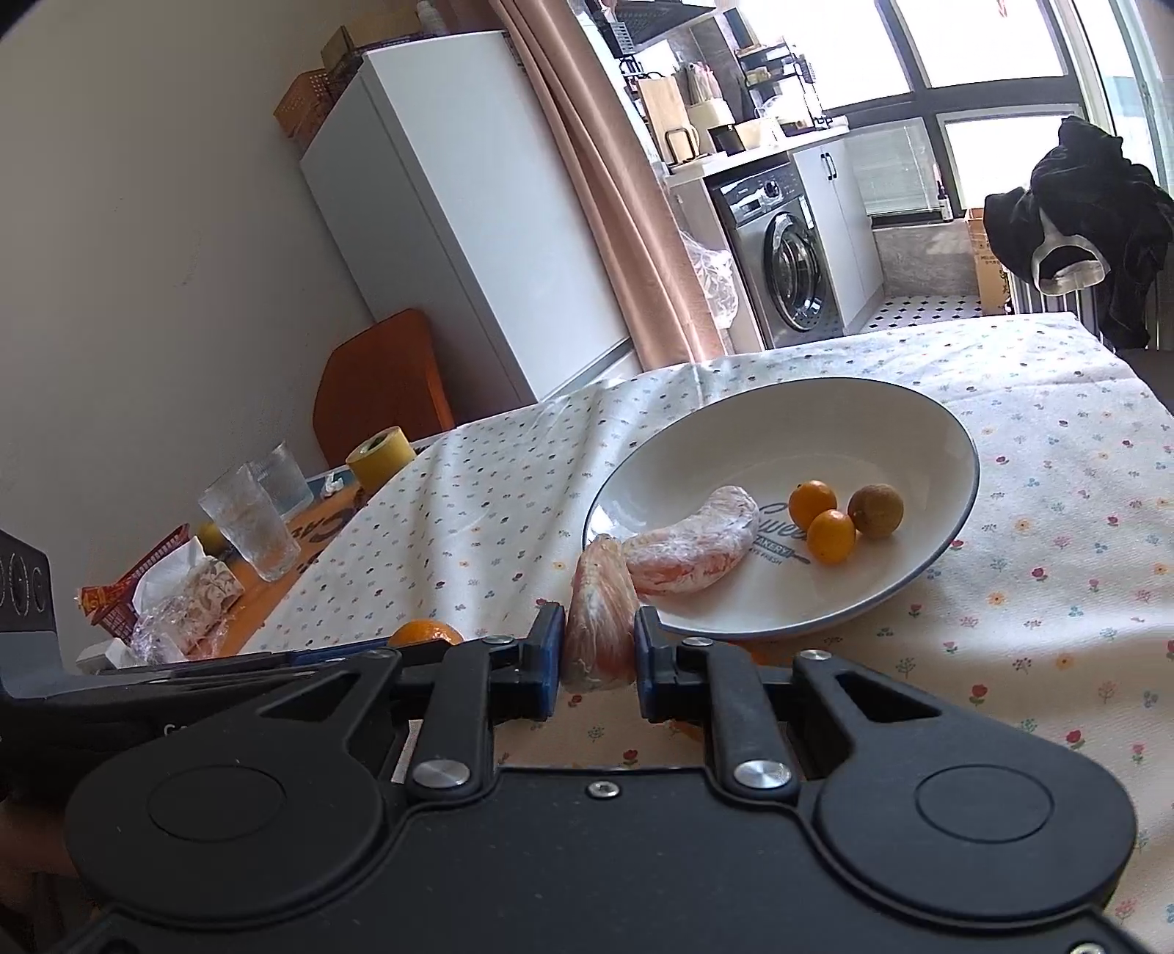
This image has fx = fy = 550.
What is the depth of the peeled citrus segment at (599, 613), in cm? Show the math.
Physical size ~ 1.6 cm
Edge pixels: (568, 612), (634, 616)
Apparent size = sqrt((634 - 568)**2 + (616 - 612)**2) = 66 px
Depth = focal length * physical size / apparent size = 550 * 1.6 / 66 = 13.3 cm
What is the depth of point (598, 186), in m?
1.13
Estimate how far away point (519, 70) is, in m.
0.99
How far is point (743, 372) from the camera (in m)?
0.47
